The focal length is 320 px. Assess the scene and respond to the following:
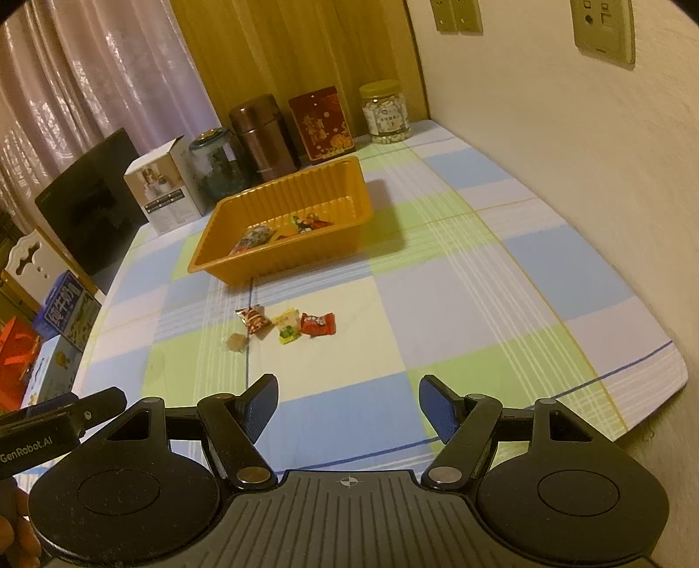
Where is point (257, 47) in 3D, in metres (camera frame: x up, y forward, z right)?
(0.565, 0.544, -0.204)

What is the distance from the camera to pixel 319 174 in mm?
535

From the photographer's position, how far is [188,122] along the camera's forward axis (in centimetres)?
130.2

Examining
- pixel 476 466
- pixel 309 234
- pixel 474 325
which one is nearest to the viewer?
pixel 476 466

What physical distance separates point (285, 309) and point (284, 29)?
24.68 inches

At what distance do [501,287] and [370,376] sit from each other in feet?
0.589

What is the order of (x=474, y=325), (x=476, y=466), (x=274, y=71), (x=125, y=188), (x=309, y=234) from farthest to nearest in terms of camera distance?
(x=125, y=188) > (x=274, y=71) > (x=309, y=234) > (x=474, y=325) > (x=476, y=466)

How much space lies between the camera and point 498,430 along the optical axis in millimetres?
80

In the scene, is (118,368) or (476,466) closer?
(476,466)

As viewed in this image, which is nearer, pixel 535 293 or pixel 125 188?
pixel 535 293

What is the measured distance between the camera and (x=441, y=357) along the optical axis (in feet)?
1.015

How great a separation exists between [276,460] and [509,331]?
0.863ft

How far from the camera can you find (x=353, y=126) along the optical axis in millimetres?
733

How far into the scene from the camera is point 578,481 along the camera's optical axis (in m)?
0.046

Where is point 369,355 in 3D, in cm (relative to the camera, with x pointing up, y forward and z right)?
(-5.5, 33.4, 2.0)

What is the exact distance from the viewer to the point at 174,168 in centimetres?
58.5

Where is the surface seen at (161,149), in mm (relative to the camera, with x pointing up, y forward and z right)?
(341, 585, -420)

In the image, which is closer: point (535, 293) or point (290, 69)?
point (535, 293)

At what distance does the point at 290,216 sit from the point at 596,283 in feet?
1.618

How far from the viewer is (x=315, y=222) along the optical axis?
493 millimetres

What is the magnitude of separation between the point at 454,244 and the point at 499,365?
0.186 metres

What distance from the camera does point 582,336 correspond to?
27.2 centimetres
